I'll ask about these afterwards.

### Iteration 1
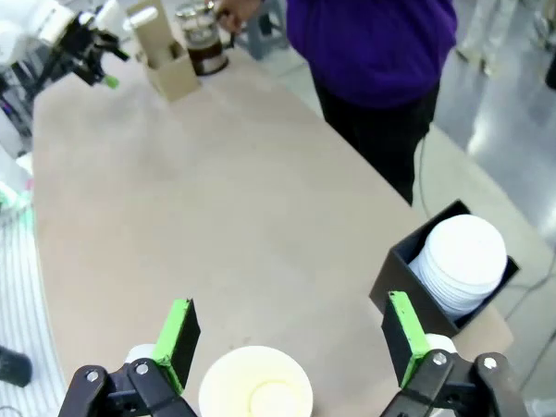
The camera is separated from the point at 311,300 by 440 millimeters.

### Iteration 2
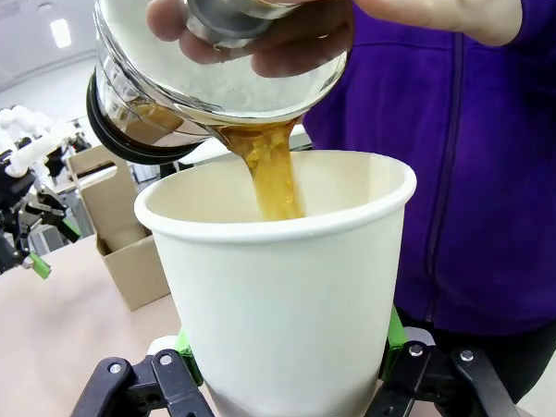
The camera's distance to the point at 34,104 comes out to 4654 millimeters.
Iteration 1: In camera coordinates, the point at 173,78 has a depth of 669 millimeters.

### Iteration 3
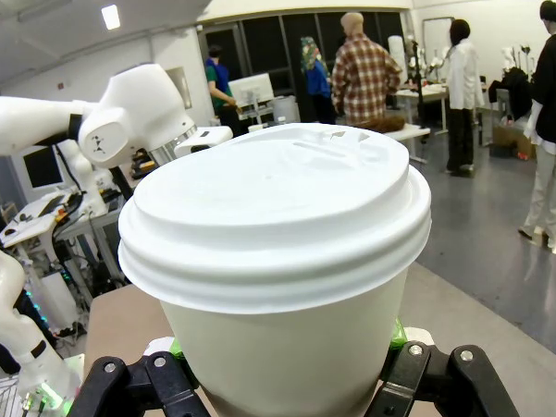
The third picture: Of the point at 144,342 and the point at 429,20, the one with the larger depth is the point at 429,20.
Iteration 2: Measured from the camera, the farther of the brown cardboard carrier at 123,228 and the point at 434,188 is the brown cardboard carrier at 123,228.
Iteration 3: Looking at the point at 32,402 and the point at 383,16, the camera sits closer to the point at 32,402.
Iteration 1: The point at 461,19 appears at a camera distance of 2711 millimeters.
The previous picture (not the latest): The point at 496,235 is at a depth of 228 millimeters.
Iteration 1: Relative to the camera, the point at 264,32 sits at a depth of 2423 millimeters.
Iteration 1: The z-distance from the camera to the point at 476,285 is 281 millimeters.
